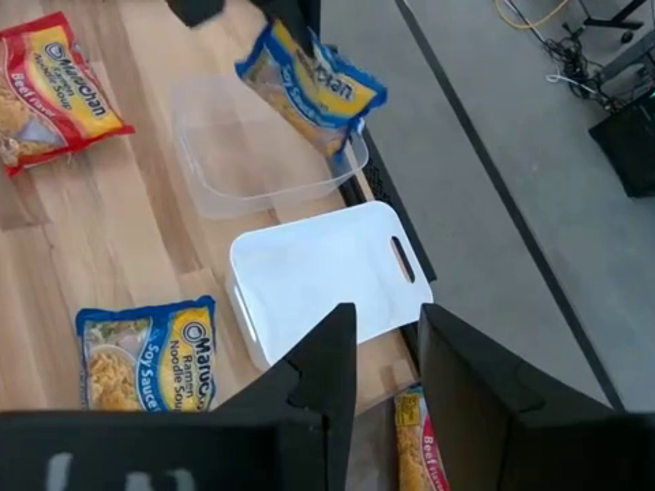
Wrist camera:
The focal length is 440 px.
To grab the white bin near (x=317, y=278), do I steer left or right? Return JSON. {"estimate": "left"}
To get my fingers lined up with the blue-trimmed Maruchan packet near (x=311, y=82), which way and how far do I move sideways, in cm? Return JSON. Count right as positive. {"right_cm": -4.4}
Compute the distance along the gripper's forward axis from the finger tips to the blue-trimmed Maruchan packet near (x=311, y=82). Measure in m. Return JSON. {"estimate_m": 0.343}
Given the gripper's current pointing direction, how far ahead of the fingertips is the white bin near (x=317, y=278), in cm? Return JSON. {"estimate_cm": 37.2}
